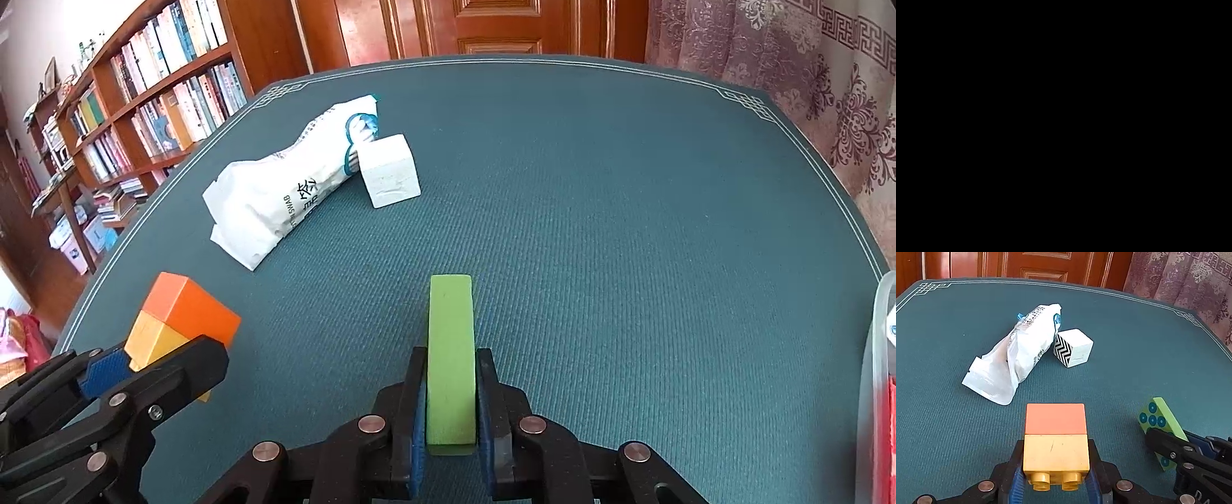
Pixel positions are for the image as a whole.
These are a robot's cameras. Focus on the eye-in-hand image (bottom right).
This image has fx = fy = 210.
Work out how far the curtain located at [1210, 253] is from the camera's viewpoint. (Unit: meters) 0.366 meters
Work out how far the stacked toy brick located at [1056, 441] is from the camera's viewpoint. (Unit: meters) 0.101 meters
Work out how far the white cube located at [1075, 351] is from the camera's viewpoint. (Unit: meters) 0.223 meters
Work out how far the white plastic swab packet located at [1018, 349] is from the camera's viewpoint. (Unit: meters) 0.176 meters
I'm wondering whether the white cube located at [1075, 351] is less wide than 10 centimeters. yes
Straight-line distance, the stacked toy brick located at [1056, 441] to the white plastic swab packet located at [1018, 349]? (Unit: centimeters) 10.1 centimeters
